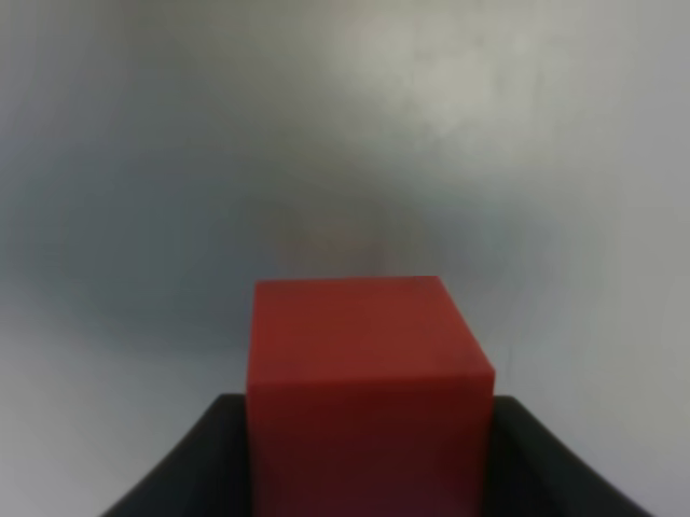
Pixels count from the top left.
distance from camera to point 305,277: 19 centimeters
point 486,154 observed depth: 18 centimeters
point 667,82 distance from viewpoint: 17 centimeters
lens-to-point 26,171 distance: 17 centimeters
